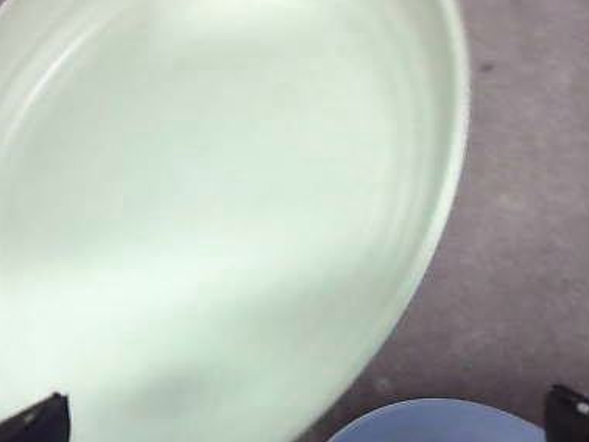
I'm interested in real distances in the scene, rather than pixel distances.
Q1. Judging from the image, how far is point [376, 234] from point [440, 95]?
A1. 42 mm

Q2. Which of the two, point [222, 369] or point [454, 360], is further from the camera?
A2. point [454, 360]

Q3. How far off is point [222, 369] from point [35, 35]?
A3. 149 mm

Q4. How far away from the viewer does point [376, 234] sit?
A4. 202 mm

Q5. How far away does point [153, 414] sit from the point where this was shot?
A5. 218 mm

